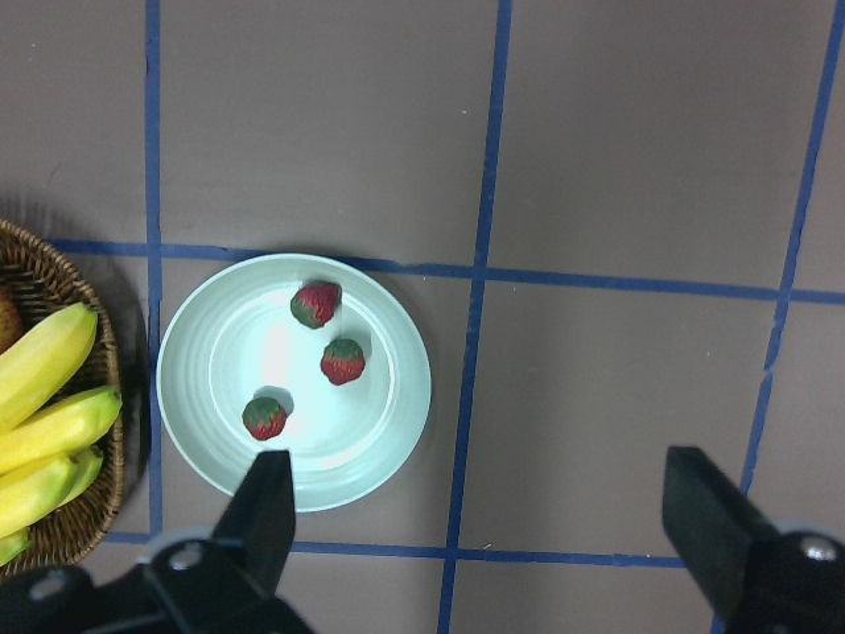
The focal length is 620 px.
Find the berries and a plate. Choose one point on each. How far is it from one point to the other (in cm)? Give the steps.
Berries: at (342, 359), depth ≈ 43.9 cm
Plate: at (211, 370), depth ≈ 46.1 cm
Difference across the image ≈ 10.1 cm
Depth difference = 46.1 - 43.9 = 2.2 cm
Total distance = √(difference across the image² + depth difference²) = √(10.1² + 2.2²) = 10.3 cm
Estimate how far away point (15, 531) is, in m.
0.412
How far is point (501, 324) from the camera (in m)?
0.473
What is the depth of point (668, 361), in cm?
48.5
